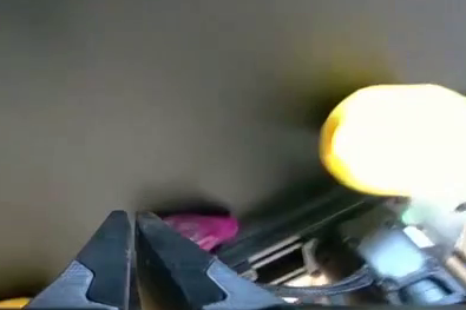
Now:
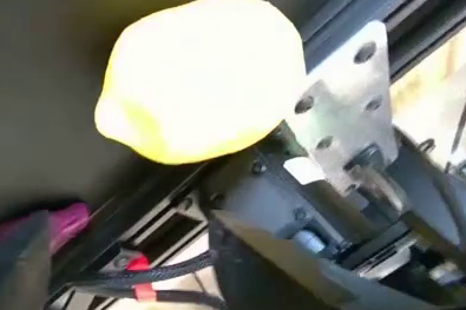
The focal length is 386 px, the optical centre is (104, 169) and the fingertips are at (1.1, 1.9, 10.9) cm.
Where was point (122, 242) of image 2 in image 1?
[249, 262]
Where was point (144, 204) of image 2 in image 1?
[279, 233]
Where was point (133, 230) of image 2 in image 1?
[262, 254]
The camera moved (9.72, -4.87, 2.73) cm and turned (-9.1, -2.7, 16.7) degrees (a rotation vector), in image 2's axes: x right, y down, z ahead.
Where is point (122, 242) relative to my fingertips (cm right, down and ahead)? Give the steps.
Match in image 1: (249, 262)
Lens distortion: small
With the camera's turn undone = (249, 262) rotated by (9.1, 2.7, -16.7) degrees = (279, 153)
Parallax in x = 279 − 122 = 157 px
Pixels from centre = 279 − 104 = 175 px
Depth = (focal length × move right − pixels from centre × move ahead) ÷ parallax = (386 × 9.72 − 175 × 2.73) ÷ 157 = (3751.92 − 477.75) ÷ 157 = 3274.17 ÷ 157 = 20.9 cm
Right of the camera = (x − centre x) × depth ÷ focal length = (122 − 104) × 20.9 ÷ 386 = 1.0 cm
Down from the camera = (y − centre y) × depth ÷ focal length = (242 − 169) × 20.9 ÷ 386 = 4.0 cm
Offset = (right, down, depth) − fingertips = (1.0, 4.0, 20.9) − (1.1, 1.9, 10.9) = (-0.1, 2.1, 10.0) cm
Between the fingers? no
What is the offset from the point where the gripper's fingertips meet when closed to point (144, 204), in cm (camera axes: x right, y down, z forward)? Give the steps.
Match in image 1: (279, 233)
Lens distortion: small
With the camera's turn undone = (279, 233) rotated by (9.1, 2.7, -16.7) degrees = (303, 116)
Parallax in x = 303 − 144 = 159 px
Pixels from centre = 303 − 104 = 199 px
Depth = (focal length × move right − pixels from centre × move ahead) ÷ parallax = (386 × 9.72 − 199 × 2.73) ÷ 159 = (3751.92 − 543.27) ÷ 159 = 3208.65 ÷ 159 = 20.2 cm
Right of the camera = (x − centre x) × depth ÷ focal length = (144 − 104) × 20.2 ÷ 386 = 2.1 cm
Down from the camera = (y − centre y) × depth ÷ focal length = (204 − 169) × 20.2 ÷ 386 = 1.8 cm
Offset = (right, down, depth) − fingertips = (2.1, 1.8, 20.2) − (1.1, 1.9, 10.9) = (1.0, -0.1, 9.3) cm
Between the fingers? no
